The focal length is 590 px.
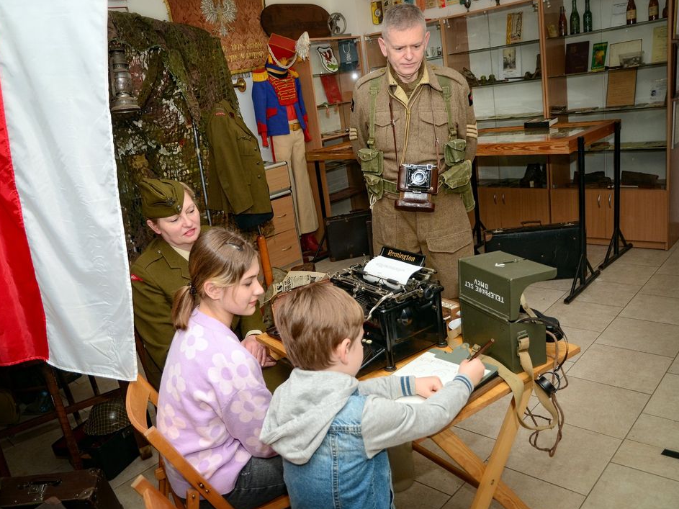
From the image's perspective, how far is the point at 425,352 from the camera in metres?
1.85

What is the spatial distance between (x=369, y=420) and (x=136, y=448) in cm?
188

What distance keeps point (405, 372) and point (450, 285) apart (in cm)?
137

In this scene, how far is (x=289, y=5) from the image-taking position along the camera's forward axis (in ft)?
17.8

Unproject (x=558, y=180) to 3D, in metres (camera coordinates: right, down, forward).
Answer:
(1.85, -0.63, 5.08)

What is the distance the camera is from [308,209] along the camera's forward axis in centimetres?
559

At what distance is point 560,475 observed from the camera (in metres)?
2.33

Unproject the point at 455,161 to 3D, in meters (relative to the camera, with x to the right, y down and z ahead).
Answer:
(0.57, -0.46, 2.96)

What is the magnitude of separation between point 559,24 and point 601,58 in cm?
44

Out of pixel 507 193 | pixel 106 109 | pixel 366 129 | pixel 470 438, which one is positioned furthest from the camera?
pixel 507 193

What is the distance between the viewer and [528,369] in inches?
65.5

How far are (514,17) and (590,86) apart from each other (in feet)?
2.89

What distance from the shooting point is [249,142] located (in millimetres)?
4523

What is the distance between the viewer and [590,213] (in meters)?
4.86

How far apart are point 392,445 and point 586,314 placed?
107 inches

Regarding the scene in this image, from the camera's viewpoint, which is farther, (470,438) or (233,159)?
(233,159)

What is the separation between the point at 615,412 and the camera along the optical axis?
8.79 feet

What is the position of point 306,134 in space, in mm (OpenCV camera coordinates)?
(-323, -1153, 5674)

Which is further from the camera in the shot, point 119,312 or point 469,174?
point 469,174

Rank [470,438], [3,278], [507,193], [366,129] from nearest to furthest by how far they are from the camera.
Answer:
[3,278] < [470,438] < [366,129] < [507,193]

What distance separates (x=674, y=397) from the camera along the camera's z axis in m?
2.74

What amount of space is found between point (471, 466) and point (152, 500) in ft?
3.12

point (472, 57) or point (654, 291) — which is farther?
point (472, 57)
